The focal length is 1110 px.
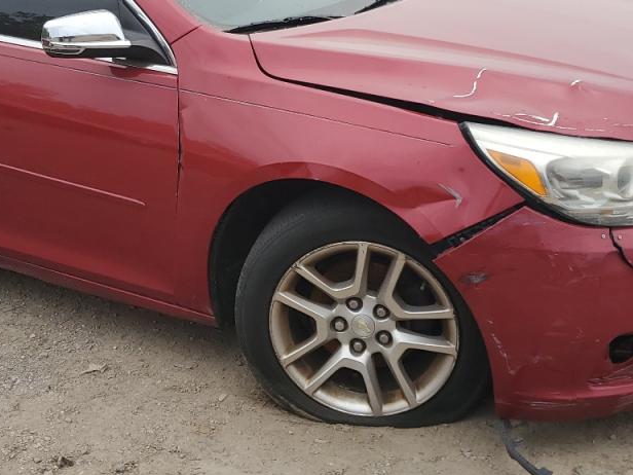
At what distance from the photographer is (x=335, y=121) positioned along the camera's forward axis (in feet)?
9.82

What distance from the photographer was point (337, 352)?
3.24 metres

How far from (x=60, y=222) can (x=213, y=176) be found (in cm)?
69

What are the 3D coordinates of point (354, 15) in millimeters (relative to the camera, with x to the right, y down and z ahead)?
(120, -703, 3517)

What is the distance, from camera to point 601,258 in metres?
2.79

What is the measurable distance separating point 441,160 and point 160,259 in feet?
3.33

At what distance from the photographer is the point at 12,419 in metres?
3.39

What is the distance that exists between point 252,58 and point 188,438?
3.68ft

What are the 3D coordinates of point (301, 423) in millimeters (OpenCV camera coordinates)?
(-47, 543, 3339)

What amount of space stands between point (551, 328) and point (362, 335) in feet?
1.78

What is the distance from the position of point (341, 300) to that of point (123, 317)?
4.08 feet

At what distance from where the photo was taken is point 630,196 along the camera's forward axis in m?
2.81

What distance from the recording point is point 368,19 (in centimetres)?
347

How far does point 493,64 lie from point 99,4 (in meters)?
1.24

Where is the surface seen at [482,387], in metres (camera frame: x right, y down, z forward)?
(0.45, 0.40, 3.11)

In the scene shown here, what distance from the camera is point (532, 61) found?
309cm

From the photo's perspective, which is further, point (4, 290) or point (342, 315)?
point (4, 290)

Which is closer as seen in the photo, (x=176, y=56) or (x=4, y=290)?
(x=176, y=56)

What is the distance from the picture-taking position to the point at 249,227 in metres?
3.32

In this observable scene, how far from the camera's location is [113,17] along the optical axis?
321cm

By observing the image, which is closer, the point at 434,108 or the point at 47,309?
the point at 434,108
